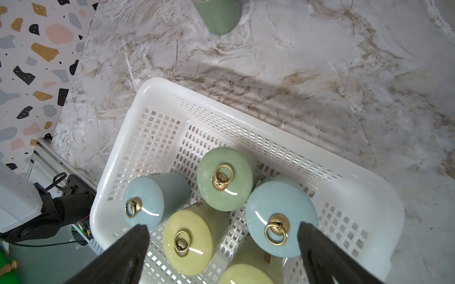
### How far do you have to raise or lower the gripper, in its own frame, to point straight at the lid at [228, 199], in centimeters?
Down: 7 cm

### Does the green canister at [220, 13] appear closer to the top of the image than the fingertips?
Yes

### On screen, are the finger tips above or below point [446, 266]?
Above

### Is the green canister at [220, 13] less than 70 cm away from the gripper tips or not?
Yes

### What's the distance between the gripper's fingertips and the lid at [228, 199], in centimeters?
Around 11 cm

